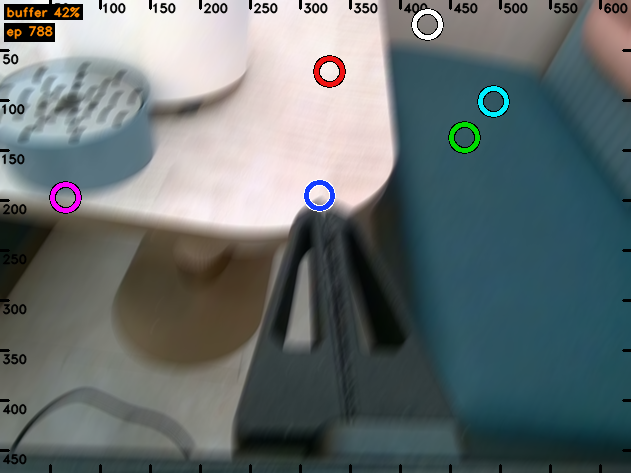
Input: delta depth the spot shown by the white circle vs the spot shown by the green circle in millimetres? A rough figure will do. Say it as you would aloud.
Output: Three hundred eight millimetres.
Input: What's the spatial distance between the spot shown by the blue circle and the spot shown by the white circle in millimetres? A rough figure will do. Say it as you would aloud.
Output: One thousand two hundred twenty-six millimetres.
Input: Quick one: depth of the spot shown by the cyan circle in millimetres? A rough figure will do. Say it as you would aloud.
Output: One thousand one hundred eighty-four millimetres.
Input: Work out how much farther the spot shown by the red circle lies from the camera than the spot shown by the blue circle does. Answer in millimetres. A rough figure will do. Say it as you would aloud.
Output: One hundred sixty-one millimetres.
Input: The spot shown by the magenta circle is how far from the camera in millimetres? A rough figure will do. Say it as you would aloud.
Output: Three hundred ten millimetres.
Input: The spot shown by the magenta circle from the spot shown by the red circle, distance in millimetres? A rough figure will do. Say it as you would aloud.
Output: Three hundred thirty-nine millimetres.
